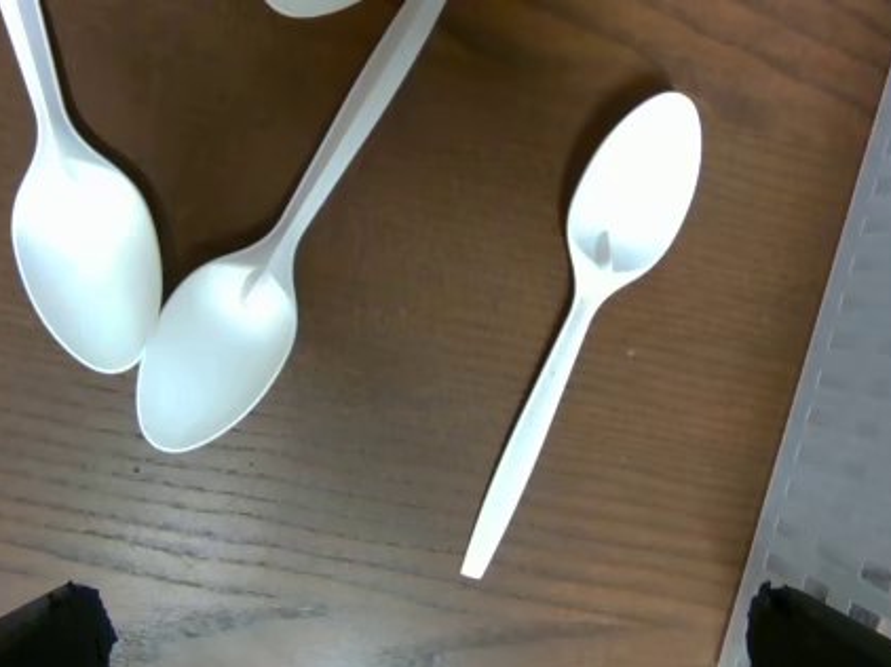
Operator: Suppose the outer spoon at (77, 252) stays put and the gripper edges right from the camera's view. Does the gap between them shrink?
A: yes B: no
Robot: B
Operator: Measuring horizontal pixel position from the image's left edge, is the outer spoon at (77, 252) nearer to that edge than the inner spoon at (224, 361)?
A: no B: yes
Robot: B
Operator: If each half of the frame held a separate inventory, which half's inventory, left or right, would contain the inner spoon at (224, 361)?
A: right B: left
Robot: B
